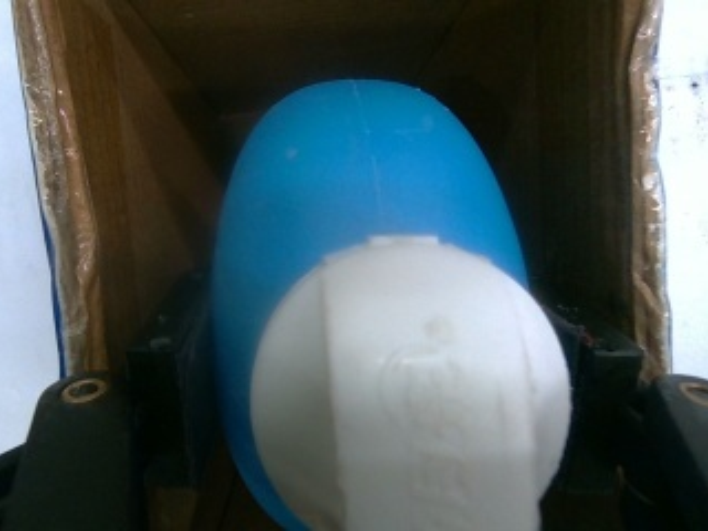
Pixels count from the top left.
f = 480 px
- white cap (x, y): (419,388)
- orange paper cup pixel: No orange paper cup in view
